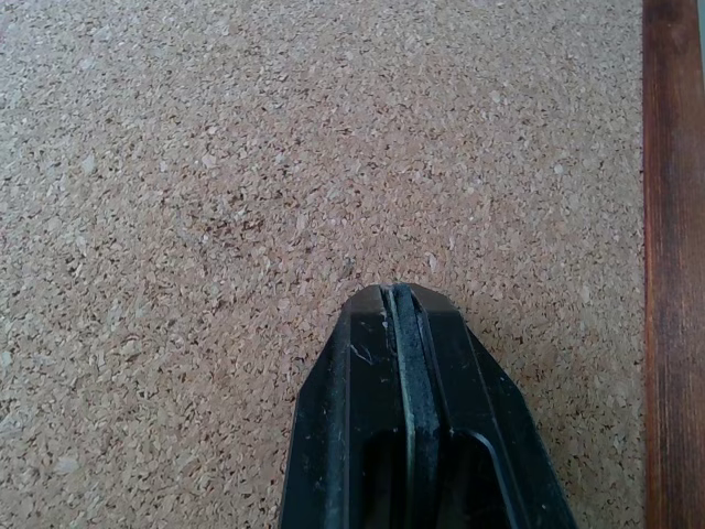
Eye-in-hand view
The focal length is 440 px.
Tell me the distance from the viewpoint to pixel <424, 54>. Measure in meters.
It's 0.137 meters away.
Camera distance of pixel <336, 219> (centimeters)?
Somewhere near 11.5 centimeters.
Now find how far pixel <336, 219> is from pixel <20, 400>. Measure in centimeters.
roughly 8.4 centimeters
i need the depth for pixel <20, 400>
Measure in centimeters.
It's about 9.6 centimeters away.
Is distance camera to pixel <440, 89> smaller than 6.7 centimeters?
no
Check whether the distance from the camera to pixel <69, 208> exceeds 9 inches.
no
